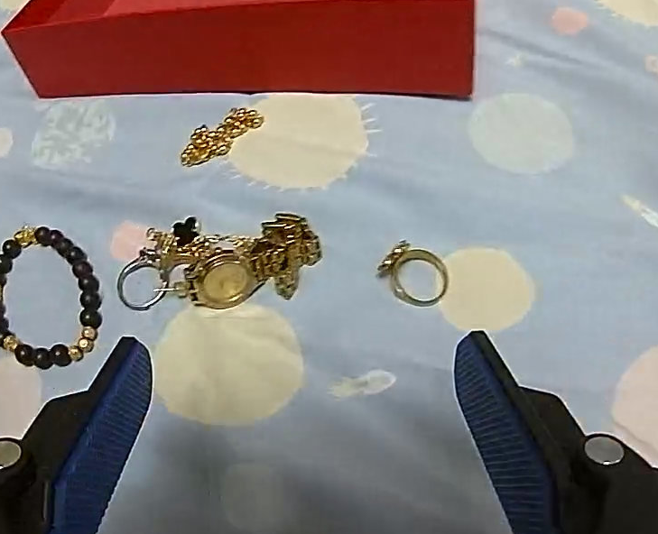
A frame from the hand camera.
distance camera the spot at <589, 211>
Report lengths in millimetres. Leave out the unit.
194

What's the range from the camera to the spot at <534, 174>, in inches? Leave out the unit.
8.1

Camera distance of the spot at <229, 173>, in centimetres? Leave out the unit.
22.5

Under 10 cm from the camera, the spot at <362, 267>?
Nope

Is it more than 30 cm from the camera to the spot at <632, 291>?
Nope

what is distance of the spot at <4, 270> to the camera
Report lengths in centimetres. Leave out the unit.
21.1

